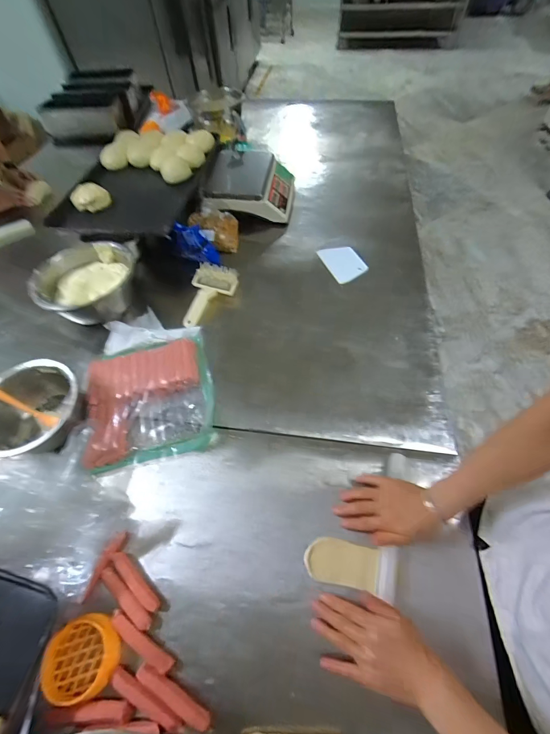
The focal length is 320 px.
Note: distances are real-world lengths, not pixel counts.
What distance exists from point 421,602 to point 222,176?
1.21m

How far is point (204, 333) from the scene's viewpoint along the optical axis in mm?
790

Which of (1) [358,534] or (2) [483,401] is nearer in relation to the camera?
(1) [358,534]

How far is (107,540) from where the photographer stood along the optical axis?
52.1cm

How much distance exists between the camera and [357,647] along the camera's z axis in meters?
0.44

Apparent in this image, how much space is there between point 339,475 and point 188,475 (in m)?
0.28

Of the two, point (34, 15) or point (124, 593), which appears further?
point (34, 15)

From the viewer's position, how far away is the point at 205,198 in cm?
98.2

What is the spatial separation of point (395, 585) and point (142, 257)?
3.310 feet

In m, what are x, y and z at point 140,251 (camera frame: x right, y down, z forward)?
(-0.401, -0.344, 0.949)

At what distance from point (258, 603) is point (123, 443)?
37.4cm

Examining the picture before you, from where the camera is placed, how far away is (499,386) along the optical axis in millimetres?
1482

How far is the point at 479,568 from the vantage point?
0.51 metres

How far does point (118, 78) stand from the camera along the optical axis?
142.7 cm

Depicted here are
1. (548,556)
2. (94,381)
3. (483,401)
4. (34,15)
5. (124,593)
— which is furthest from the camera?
(34,15)

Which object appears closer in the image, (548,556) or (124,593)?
(548,556)

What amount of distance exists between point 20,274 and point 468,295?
2126mm

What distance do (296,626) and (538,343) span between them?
1.77 metres

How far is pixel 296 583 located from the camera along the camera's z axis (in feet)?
1.64

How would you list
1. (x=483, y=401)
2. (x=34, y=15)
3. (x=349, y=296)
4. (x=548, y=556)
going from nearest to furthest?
(x=548, y=556) → (x=349, y=296) → (x=483, y=401) → (x=34, y=15)

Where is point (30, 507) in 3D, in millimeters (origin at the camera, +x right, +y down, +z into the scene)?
(-378, 216, 491)

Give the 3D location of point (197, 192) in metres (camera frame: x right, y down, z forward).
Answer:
(-0.261, -0.586, 1.064)

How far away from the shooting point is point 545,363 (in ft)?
5.01
